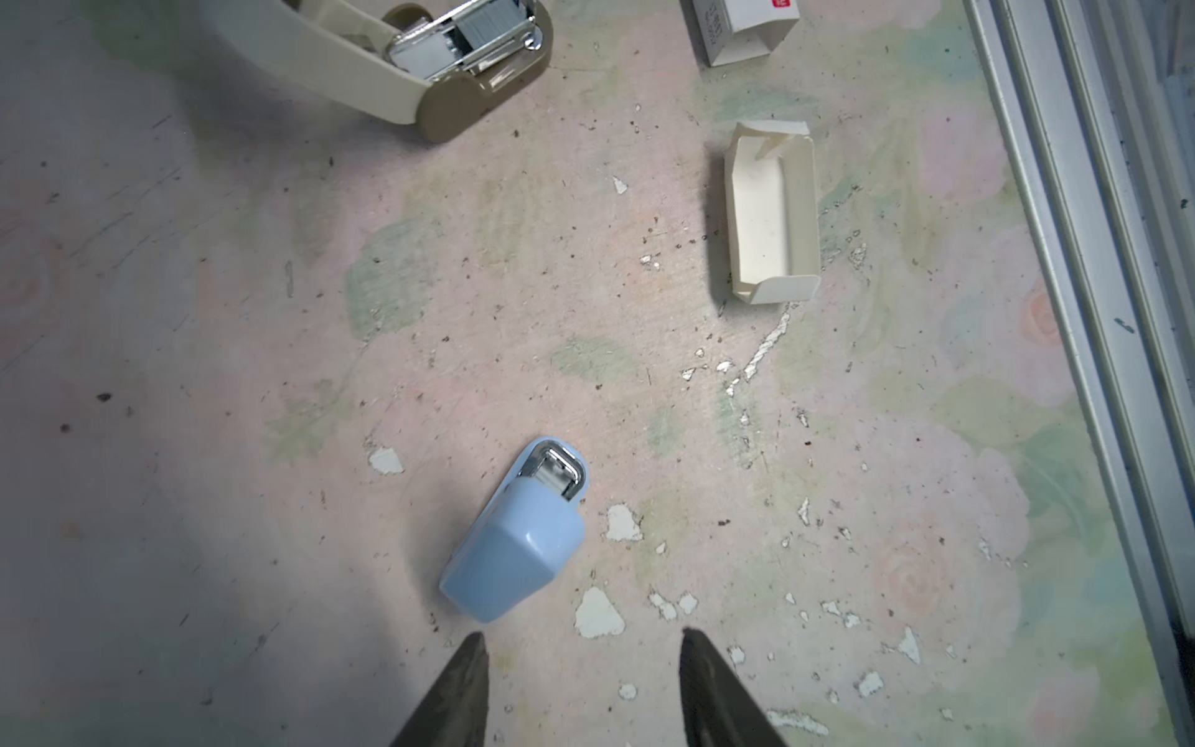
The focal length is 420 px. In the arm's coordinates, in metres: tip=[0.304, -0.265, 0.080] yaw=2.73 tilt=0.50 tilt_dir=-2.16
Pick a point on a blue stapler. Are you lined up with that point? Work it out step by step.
Blue stapler: pixel (524, 538)
Going straight down, the gripper lands at: (559, 547)
Gap right in the image ≈ -0.012 m
Gap up in the image ≈ 0.019 m
Image right, in the arm's axes = (cos(yaw), sin(yaw)) = (cos(2.73), sin(2.73)) = (-0.916, 0.400)
Image up, in the arm's axes = (-sin(yaw), cos(yaw)) = (-0.400, -0.916)
Move = gap right × image right + gap up × image up = -0.012 × (-0.916, 0.400) + 0.019 × (-0.400, -0.916) = (0.003, -0.022) m
Target = tip + move = (0.304, -0.265) + (0.003, -0.022) = (0.307, -0.287) m
Length of the move = √(0.003² + (-0.022)²) = 0.022 m
Lined up (within 0.02 m)? 0.022 ≥ 0.02, so no
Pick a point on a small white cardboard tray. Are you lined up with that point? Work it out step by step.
Small white cardboard tray: pixel (769, 157)
Going straight down, the gripper lands at: (559, 547)
Gap right in the image ≈ 0.090 m
Gap up in the image ≈ 0.152 m
Image right, in the arm's axes = (cos(yaw), sin(yaw)) = (cos(2.73), sin(2.73)) = (-0.916, 0.400)
Image up, in the arm's axes = (-sin(yaw), cos(yaw)) = (-0.400, -0.916)
Move = gap right × image right + gap up × image up = 0.090 × (-0.916, 0.400) + 0.152 × (-0.400, -0.916) = (-0.143, -0.103) m
Target = tip + move = (0.304, -0.265) + (-0.143, -0.103) = (0.161, -0.368) m
Length of the move = √((-0.143)² + (-0.103)²) = 0.176 m
Lined up (within 0.02 m)? 0.176 ≥ 0.02, so no
